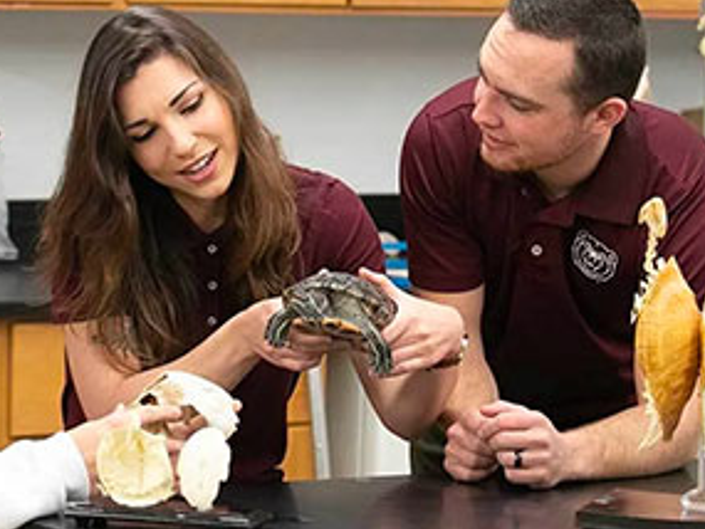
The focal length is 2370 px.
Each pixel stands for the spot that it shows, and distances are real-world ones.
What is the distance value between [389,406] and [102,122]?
570 mm

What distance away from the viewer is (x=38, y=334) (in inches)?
178

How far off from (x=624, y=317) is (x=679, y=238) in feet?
0.47

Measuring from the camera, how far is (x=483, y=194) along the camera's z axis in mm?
3476

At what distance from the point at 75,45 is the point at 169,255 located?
1935 mm

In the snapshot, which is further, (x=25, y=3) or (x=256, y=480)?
(x=25, y=3)

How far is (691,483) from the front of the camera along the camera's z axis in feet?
10.5

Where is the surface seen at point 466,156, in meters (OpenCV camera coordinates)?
(0.17, -0.16, 3.51)

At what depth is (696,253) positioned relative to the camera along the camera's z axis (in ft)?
11.3

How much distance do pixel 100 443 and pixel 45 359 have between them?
175cm

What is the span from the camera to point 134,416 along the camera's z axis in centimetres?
288

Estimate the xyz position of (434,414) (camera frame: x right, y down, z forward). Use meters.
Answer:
(0.11, 0.21, 3.36)

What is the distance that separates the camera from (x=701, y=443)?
112 inches

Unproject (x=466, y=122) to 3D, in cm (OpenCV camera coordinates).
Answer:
(17, -21, 353)

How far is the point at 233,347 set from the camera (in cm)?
319

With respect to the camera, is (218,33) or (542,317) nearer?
(542,317)

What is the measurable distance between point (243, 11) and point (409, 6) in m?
0.36

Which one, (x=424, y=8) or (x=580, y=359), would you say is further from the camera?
(x=424, y=8)

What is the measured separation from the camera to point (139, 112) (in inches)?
128

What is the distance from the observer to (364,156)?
5.51 m

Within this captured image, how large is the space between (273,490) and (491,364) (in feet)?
2.16
